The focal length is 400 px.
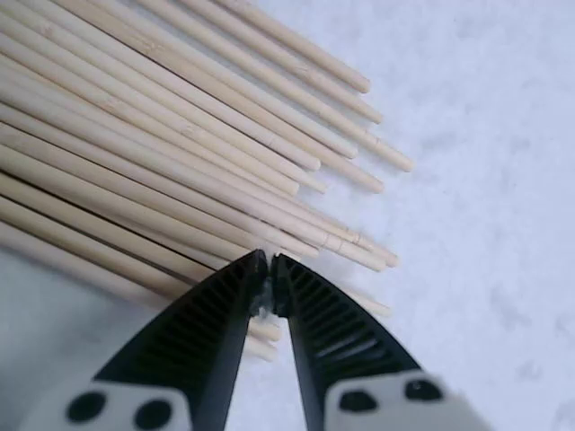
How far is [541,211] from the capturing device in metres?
0.207

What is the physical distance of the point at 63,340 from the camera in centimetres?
13.0

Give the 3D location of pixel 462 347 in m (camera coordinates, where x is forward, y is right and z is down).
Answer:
(0.189, 0.078, 0.062)

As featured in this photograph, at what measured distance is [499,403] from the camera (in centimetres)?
19.5

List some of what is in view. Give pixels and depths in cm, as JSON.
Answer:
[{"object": "chopsticks", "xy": [162, 153], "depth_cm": 14.3}]

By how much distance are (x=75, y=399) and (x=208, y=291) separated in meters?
0.042

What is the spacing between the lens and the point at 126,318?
13.7cm

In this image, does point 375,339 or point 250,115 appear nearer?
point 375,339

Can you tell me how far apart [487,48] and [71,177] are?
196 mm

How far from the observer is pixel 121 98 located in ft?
0.465

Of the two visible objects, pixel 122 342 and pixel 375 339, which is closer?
pixel 375 339

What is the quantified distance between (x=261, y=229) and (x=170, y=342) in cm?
6.6

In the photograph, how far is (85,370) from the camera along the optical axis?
0.430 feet

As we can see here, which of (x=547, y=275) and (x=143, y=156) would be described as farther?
(x=547, y=275)

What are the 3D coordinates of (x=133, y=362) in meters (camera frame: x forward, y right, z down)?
(0.088, -0.035, 0.032)

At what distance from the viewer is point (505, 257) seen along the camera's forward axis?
0.201 meters

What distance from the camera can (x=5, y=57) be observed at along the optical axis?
5.14 inches

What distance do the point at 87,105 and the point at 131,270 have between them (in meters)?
0.058
